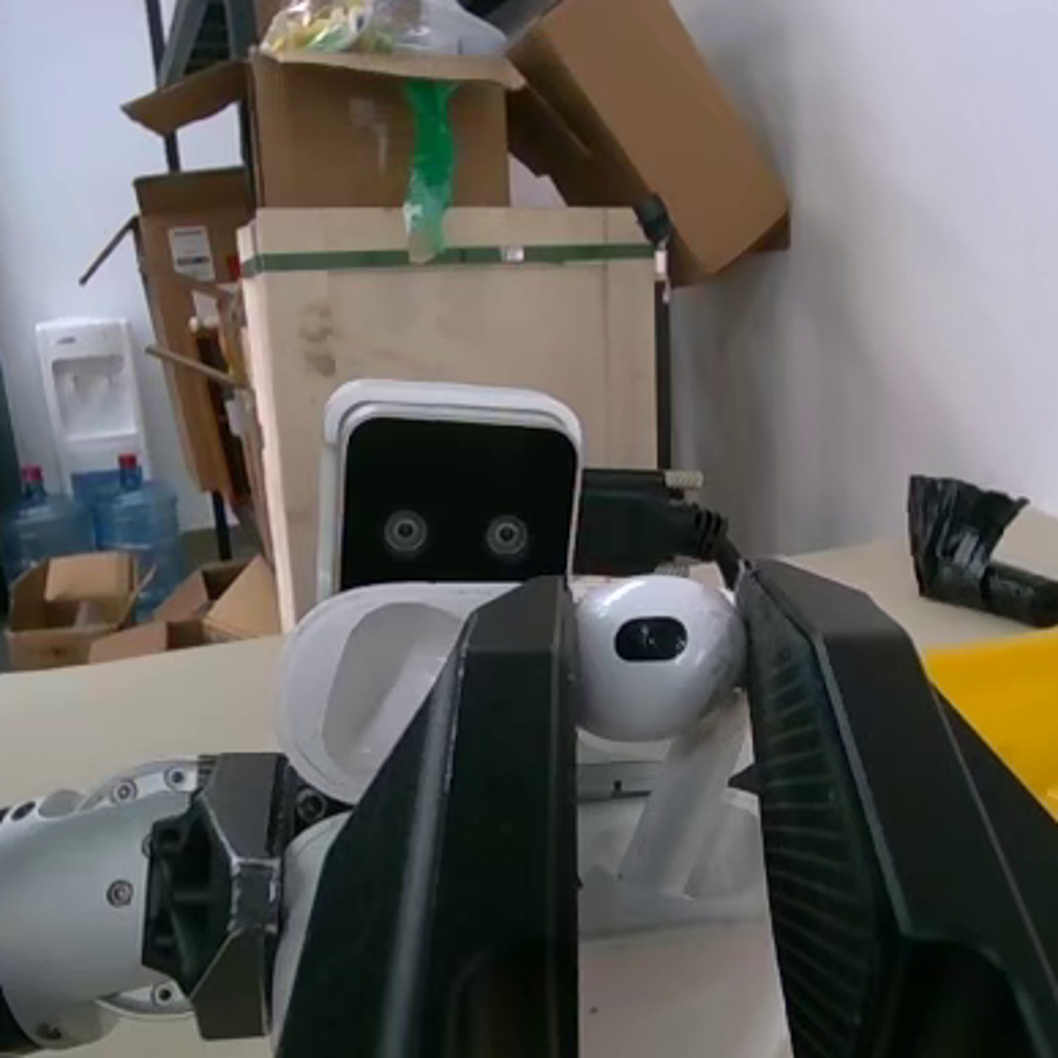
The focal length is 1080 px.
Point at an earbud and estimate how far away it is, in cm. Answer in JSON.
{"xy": [661, 639], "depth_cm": 9.7}
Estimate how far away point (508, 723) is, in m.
0.07
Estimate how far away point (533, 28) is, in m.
1.07
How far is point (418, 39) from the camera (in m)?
1.01
